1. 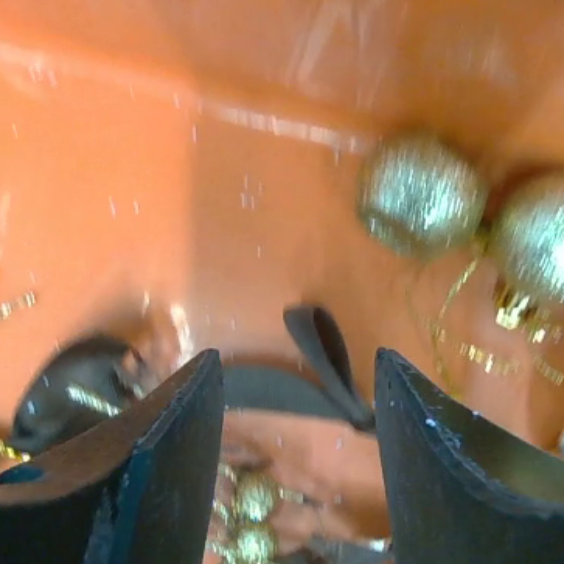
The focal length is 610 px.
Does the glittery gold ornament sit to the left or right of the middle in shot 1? right
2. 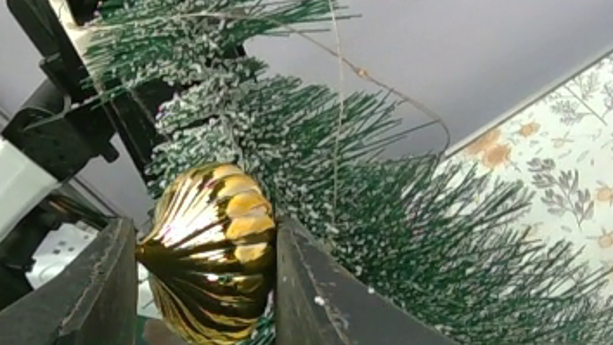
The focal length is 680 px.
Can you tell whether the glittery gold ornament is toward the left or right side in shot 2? left
